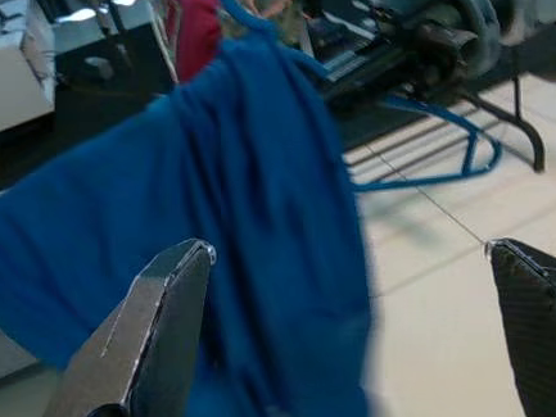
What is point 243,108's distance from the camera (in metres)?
0.26

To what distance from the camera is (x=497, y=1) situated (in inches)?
11.27

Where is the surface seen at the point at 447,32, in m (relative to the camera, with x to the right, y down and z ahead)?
(0.088, -0.092, 0.265)

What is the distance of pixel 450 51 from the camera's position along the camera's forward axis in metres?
0.26

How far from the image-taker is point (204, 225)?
262mm

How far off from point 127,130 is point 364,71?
4.92 inches

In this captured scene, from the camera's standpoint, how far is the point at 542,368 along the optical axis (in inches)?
3.36

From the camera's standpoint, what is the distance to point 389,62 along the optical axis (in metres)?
0.27

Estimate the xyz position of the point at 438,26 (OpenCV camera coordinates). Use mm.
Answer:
(84, -96, 267)

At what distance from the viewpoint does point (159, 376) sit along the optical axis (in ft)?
0.26

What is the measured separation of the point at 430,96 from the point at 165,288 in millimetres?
234

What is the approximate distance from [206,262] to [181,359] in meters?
0.02

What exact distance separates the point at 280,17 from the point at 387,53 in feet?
2.57

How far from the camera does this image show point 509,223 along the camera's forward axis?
117.9 centimetres

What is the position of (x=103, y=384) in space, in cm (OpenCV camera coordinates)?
(-2.3, 2.3, 7.0)

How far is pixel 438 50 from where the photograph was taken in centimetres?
26.3
